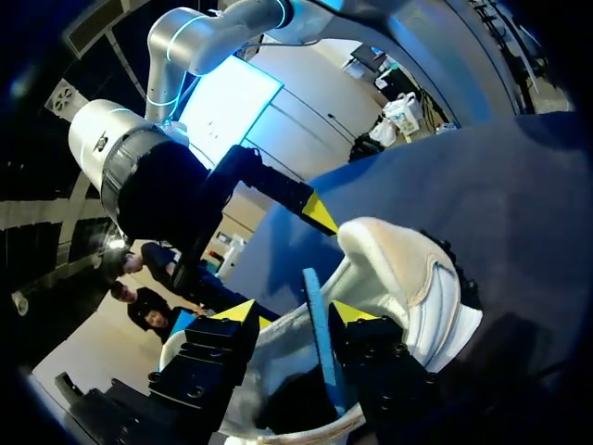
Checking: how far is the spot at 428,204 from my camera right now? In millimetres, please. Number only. 191
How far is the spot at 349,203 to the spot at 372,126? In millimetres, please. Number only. 2515
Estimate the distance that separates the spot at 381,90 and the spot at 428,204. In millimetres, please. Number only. 2411
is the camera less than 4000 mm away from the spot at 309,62 Yes
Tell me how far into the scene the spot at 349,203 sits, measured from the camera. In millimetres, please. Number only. 356
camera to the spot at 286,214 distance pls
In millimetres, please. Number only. 676
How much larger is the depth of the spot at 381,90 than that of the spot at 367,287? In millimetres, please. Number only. 1634
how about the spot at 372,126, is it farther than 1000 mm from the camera Yes
